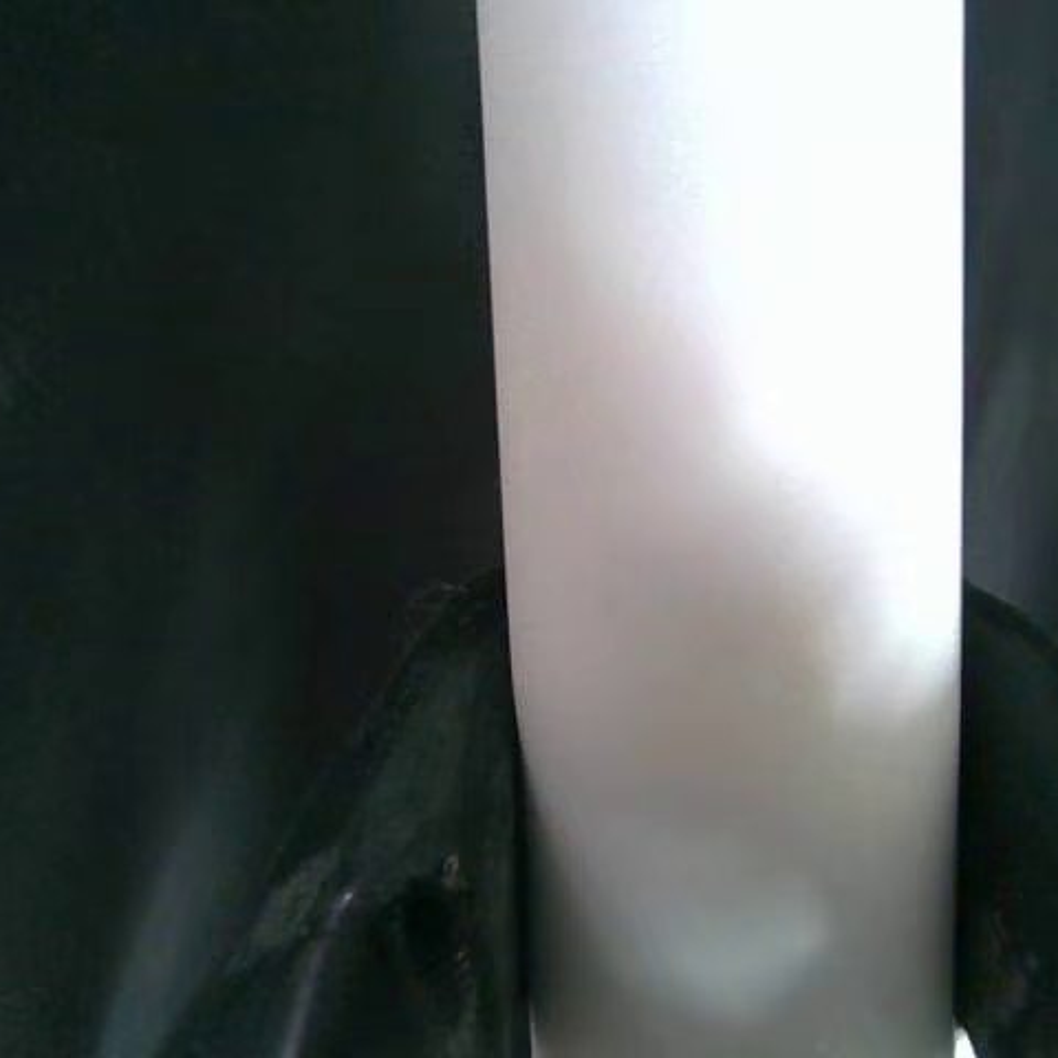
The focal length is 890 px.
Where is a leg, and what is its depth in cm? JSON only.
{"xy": [721, 441], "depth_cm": 6.1}
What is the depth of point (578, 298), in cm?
6.3
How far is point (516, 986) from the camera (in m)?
0.069
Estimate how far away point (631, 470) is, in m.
0.062
